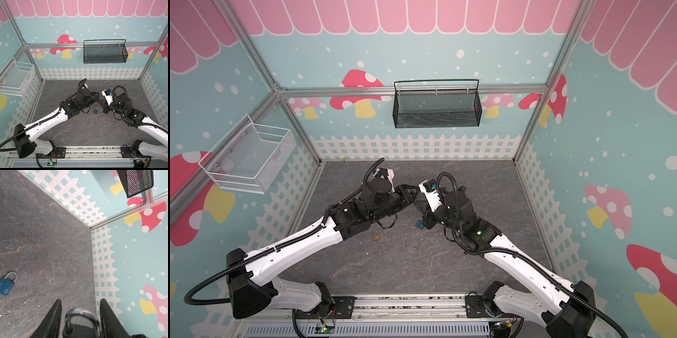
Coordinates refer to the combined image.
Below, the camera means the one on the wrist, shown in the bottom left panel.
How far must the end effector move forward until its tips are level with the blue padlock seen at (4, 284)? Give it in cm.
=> roughly 14.0 centimeters
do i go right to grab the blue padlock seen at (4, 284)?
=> no
